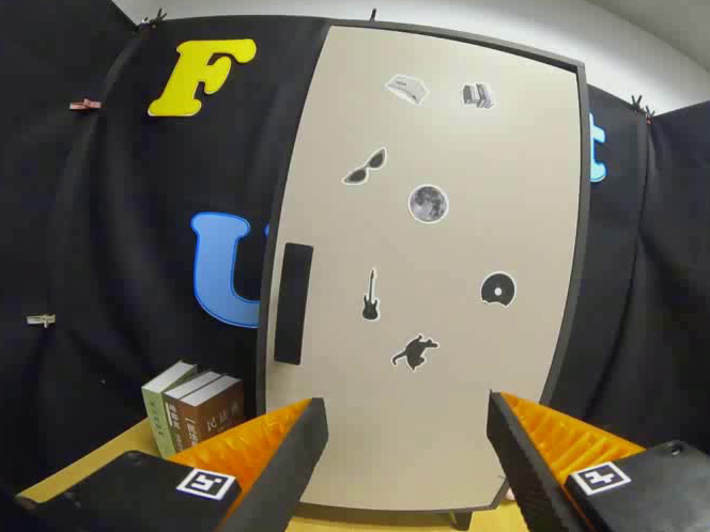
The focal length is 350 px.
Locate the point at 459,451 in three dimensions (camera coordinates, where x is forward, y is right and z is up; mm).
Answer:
(380, 123, -278)

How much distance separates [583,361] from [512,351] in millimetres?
796

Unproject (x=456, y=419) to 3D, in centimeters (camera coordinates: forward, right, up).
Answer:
(37.7, 11.6, -21.7)

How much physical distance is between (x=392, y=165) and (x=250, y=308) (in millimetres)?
651

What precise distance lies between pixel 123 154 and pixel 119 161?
0.027m

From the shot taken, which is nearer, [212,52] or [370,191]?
[370,191]

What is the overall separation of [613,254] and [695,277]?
0.971 ft

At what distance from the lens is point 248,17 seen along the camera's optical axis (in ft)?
2.466

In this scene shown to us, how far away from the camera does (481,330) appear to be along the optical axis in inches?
14.59

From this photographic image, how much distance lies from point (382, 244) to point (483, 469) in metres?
0.375

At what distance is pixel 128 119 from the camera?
76.8 cm

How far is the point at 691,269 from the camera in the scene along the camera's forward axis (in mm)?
670

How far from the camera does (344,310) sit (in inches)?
14.84

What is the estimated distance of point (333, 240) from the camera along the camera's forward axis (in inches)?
14.71

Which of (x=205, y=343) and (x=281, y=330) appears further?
(x=205, y=343)

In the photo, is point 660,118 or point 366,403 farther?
point 660,118

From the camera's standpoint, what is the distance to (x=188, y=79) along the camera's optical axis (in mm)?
757

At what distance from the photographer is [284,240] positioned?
37.6 cm

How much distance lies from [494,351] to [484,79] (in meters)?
0.381

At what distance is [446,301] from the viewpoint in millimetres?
371

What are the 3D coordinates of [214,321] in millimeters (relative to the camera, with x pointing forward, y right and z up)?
(878, -378, -169)
